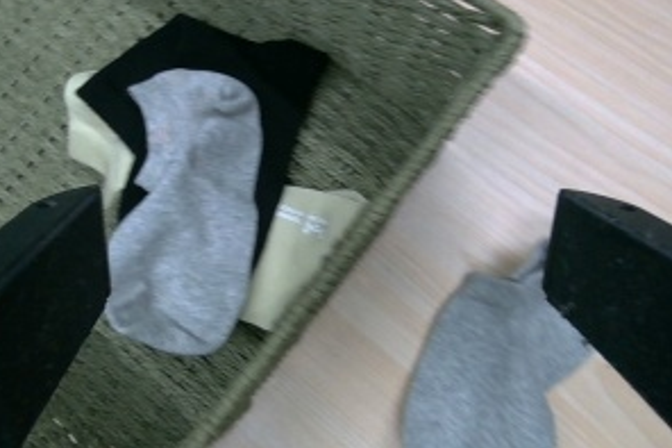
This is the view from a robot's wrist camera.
Prompt: how wide the grey sock at (182, 239) is? Report lengths in cm. A rough figure will do. Don't use digits.
Response: Six centimetres.

Prompt: How far is the grey sock at (182, 239) away from the black sock at (278, 67)? Report lengths in cm. A rough figure will do. Don't use digits.
Response: Eleven centimetres.

Prompt: Quick question, how long is the grey sock at (182, 239)? Report lengths in cm. A rough figure will do. Don't use digits.
Response: Fourteen centimetres.

Prompt: How far away from the viewer does the black sock at (278, 67) sit? Report lengths in cm. A rough figure will do. Don't use digits.
Response: Twenty-nine centimetres.

